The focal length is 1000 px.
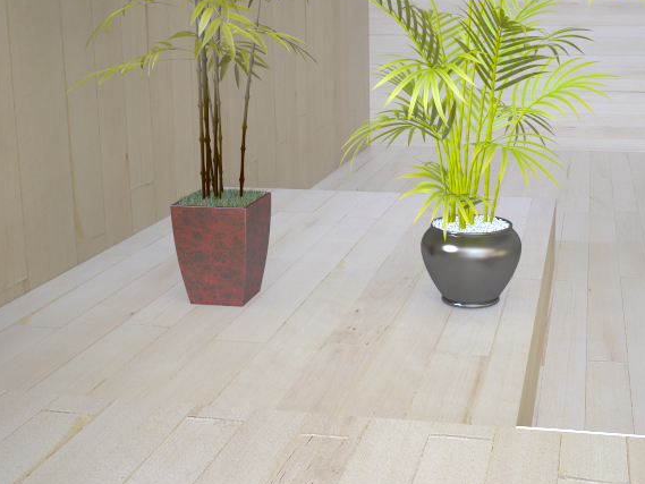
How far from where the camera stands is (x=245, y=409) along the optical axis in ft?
6.52

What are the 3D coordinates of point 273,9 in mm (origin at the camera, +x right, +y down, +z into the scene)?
(-228, -1087, 4679)

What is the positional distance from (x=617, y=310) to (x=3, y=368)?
198 cm

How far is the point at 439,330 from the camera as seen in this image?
239 centimetres

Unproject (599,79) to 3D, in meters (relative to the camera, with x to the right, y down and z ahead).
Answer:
(1.79, -1.05, 6.32)

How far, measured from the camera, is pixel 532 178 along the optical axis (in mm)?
5564

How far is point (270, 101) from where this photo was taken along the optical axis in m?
4.70

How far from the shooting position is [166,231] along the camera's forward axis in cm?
341

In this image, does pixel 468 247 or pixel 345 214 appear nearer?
pixel 468 247

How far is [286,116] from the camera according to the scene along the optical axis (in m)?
4.95

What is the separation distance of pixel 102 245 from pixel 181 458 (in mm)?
1499

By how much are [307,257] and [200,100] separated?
2.31ft

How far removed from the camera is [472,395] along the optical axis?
2.01 meters

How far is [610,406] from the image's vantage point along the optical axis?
257 centimetres

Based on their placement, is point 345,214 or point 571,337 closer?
point 571,337

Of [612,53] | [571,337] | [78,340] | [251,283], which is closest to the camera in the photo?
[78,340]

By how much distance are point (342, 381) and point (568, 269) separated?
75.6 inches

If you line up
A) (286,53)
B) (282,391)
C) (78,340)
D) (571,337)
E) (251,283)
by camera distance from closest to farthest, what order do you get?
(282,391) → (78,340) → (251,283) → (571,337) → (286,53)

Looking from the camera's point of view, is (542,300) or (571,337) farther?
(571,337)

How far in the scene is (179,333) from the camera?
7.96ft

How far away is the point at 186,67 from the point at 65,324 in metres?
1.49

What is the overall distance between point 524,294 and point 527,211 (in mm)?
1002

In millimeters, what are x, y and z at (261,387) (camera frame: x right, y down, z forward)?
(-123, 295, 2093)
